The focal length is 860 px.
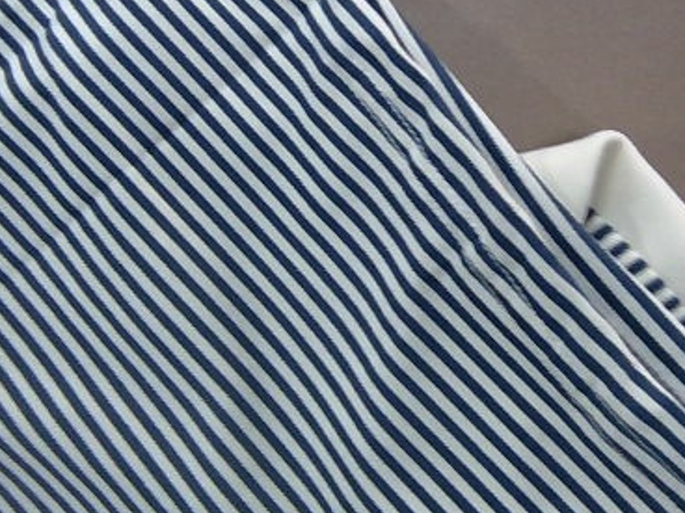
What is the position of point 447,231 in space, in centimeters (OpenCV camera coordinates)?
(3.0, -0.7, 24.6)

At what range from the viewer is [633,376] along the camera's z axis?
230mm

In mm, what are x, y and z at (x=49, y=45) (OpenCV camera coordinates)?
(-93, -67, 280)

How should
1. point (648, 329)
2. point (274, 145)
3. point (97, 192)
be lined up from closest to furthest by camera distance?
point (648, 329) < point (274, 145) < point (97, 192)

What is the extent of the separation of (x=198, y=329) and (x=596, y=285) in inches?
4.85

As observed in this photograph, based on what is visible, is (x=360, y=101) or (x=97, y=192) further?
(x=97, y=192)

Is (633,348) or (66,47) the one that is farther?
(66,47)

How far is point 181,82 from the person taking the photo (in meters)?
0.269

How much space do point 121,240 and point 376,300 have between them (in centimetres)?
8.6

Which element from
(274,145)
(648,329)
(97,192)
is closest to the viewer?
(648,329)

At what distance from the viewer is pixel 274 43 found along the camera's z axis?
0.262 metres

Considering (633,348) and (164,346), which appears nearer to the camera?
(633,348)

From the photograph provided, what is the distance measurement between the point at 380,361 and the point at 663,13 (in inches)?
5.13

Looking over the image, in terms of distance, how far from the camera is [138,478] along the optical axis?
279 millimetres

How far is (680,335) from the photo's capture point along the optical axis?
233mm

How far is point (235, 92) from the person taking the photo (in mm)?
265

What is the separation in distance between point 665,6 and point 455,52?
62 millimetres

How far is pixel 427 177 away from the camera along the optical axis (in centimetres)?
24.8

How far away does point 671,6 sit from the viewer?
0.782ft

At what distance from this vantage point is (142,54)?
0.886 feet

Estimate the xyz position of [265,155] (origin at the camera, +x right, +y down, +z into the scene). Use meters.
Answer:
(-0.023, -0.031, 0.264)

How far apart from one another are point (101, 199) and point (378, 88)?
9.9 cm

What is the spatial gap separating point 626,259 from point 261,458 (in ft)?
0.410
